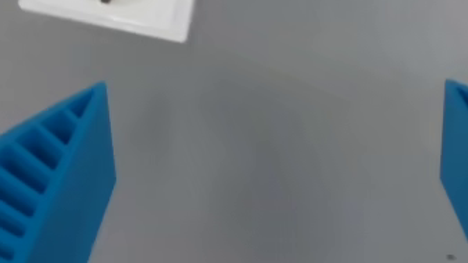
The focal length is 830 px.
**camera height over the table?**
The camera is at 332 millimeters.

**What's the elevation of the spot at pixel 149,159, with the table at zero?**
It's 0 millimeters up.

